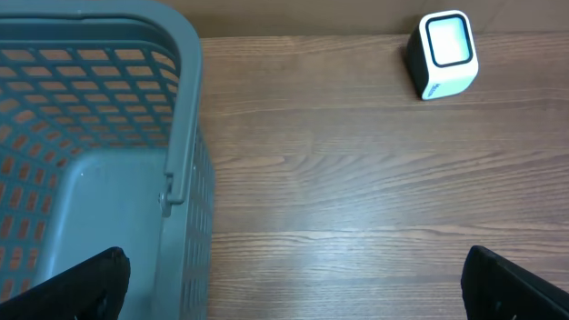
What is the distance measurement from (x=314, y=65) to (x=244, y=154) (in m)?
0.216

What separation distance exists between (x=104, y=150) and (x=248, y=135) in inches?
9.31

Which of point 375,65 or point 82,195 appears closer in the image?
point 82,195

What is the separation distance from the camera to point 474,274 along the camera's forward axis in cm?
8.8

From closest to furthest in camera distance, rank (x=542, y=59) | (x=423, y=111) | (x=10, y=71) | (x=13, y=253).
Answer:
(x=10, y=71)
(x=13, y=253)
(x=423, y=111)
(x=542, y=59)

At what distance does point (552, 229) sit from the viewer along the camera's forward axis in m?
0.455

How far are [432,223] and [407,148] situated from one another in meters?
0.127

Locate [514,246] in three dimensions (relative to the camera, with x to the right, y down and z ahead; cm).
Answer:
(35.2, 13.3, 44.6)

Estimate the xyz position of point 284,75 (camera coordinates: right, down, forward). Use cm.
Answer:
(-0.1, -15.6, 54.9)

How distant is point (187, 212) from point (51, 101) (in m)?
0.277

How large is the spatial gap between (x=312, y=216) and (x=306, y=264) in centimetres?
7.1

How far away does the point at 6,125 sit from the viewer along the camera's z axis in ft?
1.123

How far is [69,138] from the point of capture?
435mm

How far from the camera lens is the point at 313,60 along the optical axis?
560 mm

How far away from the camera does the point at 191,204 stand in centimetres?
20.3

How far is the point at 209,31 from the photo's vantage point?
0.586m

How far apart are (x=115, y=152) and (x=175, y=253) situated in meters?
0.374

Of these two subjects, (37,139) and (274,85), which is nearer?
(37,139)

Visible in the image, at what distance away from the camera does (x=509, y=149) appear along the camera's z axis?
0.500m

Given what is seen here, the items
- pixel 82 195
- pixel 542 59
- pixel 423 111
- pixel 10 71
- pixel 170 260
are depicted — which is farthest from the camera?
pixel 542 59

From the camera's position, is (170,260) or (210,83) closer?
(170,260)

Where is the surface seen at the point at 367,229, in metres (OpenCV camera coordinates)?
(0.129, 0.108, 0.456)

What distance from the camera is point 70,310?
70 mm
